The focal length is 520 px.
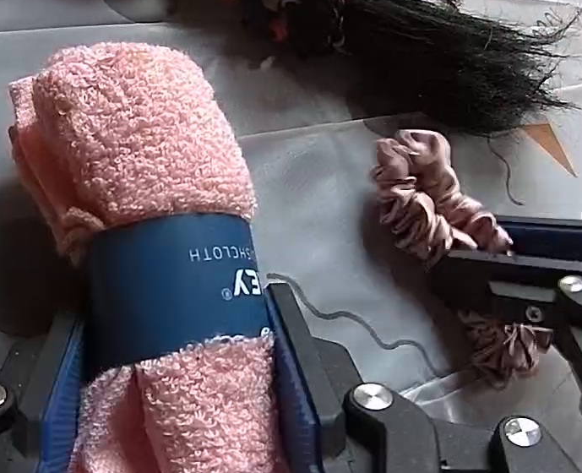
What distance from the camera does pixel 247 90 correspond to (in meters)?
0.17

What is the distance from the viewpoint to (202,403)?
8.8 centimetres

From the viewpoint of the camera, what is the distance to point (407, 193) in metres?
0.16

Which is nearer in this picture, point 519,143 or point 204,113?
point 204,113

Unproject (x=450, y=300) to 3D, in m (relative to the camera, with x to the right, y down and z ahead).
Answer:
(0.050, 0.021, 0.156)

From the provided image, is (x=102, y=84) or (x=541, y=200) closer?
(x=102, y=84)

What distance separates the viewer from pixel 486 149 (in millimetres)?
204

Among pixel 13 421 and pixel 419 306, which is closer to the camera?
pixel 13 421

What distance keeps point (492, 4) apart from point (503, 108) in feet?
0.38

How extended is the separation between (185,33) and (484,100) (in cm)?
11.6

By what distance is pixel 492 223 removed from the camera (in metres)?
0.16

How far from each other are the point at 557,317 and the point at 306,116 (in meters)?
0.10

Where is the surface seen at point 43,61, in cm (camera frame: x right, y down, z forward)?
(-7.7, -5.5, 14.3)

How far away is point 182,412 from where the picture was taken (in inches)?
3.39

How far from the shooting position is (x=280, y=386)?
0.308 ft

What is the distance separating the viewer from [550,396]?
0.525 feet

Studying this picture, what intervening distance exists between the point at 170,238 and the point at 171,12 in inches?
4.42

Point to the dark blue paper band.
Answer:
(178, 289)

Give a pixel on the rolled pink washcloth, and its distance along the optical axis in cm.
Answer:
[137,145], 10.0 cm
